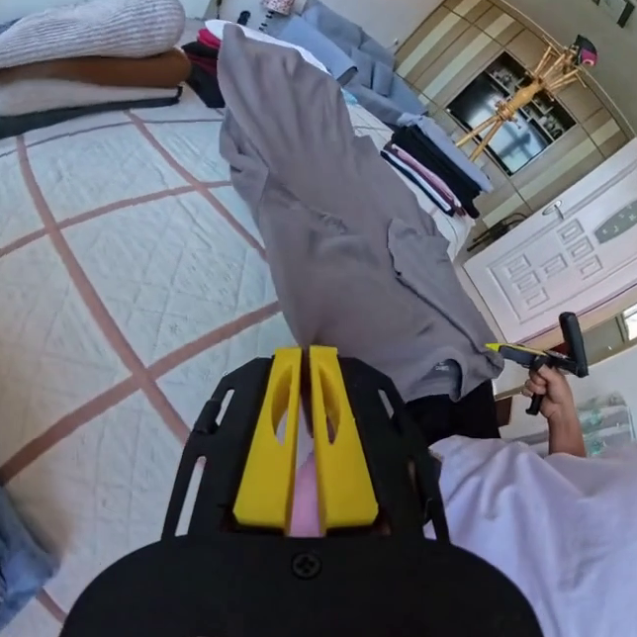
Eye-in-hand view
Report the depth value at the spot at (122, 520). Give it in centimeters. It's about 13.9 centimeters away.
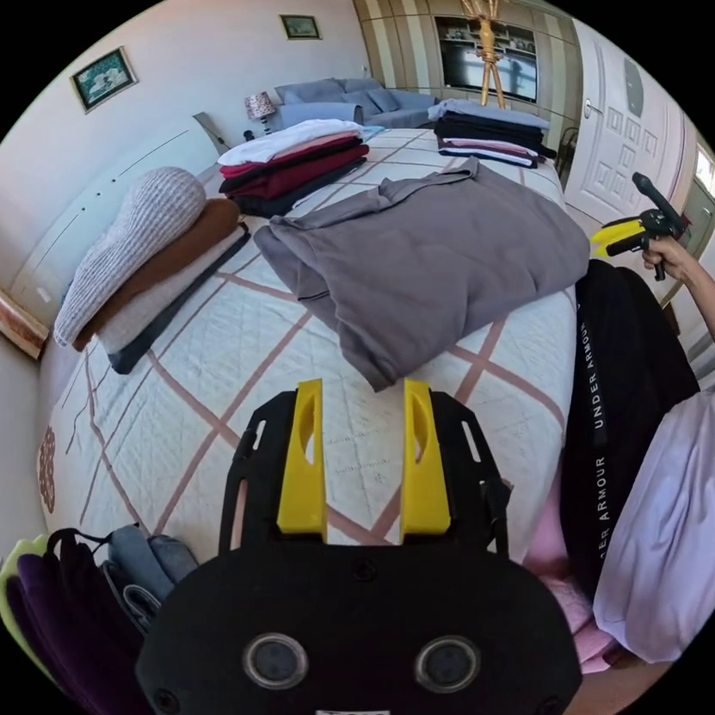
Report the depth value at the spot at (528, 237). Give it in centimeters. It's about 31.1 centimeters away.
